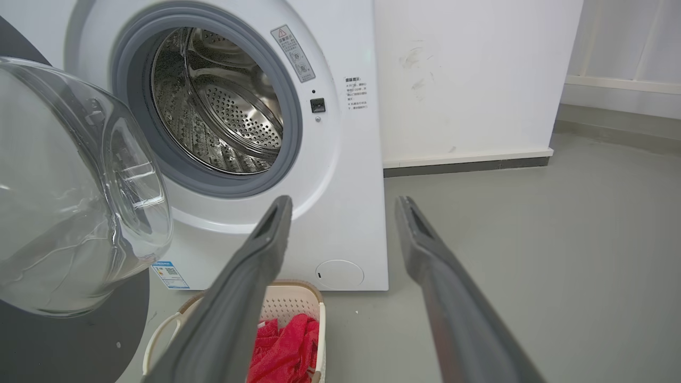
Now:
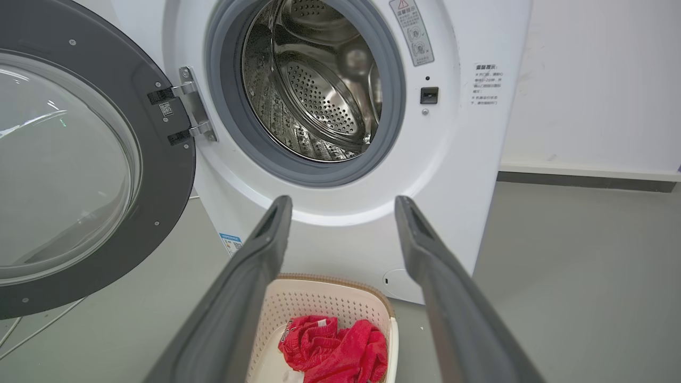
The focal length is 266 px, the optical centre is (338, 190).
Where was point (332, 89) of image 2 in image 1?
[252, 108]
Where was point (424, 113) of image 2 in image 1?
[317, 120]
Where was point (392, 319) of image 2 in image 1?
[321, 304]
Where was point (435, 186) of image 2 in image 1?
[339, 180]
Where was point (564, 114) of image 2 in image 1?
[455, 113]
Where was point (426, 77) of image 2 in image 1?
[313, 91]
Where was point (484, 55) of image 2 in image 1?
[350, 69]
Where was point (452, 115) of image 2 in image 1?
[338, 120]
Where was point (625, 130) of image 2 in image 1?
[504, 120]
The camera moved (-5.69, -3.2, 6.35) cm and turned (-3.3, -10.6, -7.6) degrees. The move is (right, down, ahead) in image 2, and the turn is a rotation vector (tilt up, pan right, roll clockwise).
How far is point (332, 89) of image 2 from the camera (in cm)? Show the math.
Match in image 1: (252, 108)
Lens distortion: small
Corrected for the turn = (252, 108) rotated by (3.3, 10.6, 7.6) degrees = (315, 87)
Shift in x = 315 − 332 = -17 px
Pixels from centre = 315 − 338 = -23 px
Depth = (focal length × move right − pixels from centre × move ahead) ÷ shift = (266 × (-5.69) − (-23) × 6.35) ÷ (-17) = (-1513.54 − (-146.05)) ÷ (-17) = -1367.49 ÷ (-17) = 80.4 cm
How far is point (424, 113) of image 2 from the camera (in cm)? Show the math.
Match in image 1: (317, 120)
Lens distortion: small
Corrected for the turn = (317, 120) rotated by (3.3, 10.6, 7.6) degrees = (377, 104)
Shift in x = 377 − 424 = -47 px
Pixels from centre = 377 − 338 = 39 px
Depth = (focal length × move right − pixels from centre × move ahead) ÷ shift = (266 × (-5.69) − 39 × 6.35) ÷ (-47) = (-1513.54 − 247.65) ÷ (-47) = -1761.19 ÷ (-47) = 37.5 cm
